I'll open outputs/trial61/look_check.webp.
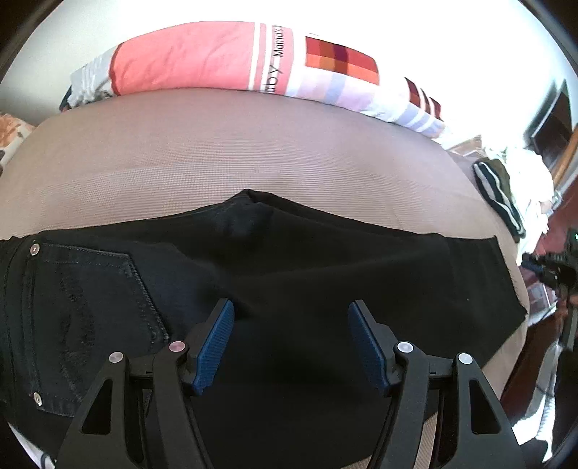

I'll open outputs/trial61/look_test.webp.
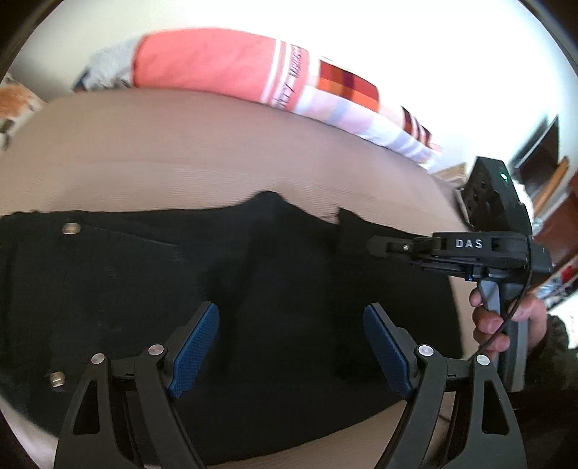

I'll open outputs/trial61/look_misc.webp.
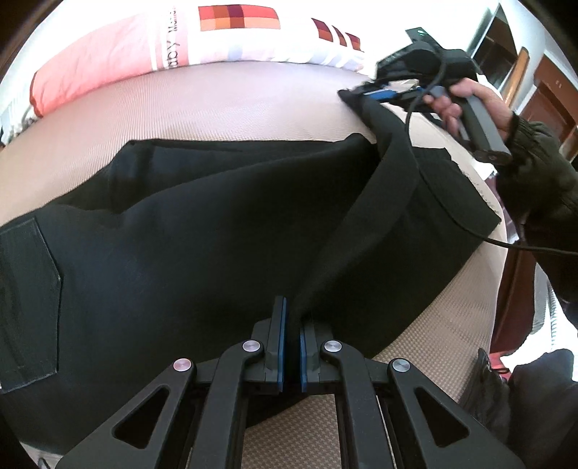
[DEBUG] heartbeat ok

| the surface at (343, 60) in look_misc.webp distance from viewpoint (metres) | 0.45 |
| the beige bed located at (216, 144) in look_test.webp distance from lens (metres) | 0.28 |
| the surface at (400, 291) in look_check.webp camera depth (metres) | 0.18 |
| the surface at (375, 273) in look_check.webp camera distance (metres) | 0.18 |
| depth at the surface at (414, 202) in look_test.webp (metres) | 0.45 |
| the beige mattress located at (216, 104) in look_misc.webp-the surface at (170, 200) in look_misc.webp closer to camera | surface at (170, 200) in look_misc.webp |
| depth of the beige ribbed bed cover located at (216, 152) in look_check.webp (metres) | 0.24 |
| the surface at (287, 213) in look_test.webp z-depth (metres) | 0.24 |
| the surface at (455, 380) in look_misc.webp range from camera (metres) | 0.13 |
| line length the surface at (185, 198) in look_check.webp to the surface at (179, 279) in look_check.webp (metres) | 0.09 |
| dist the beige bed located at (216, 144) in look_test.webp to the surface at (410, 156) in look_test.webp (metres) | 0.62 |
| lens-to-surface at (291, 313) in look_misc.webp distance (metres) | 0.11 |
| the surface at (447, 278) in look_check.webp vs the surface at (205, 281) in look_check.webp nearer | surface at (205, 281) in look_check.webp |
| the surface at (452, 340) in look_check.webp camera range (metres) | 0.17 |
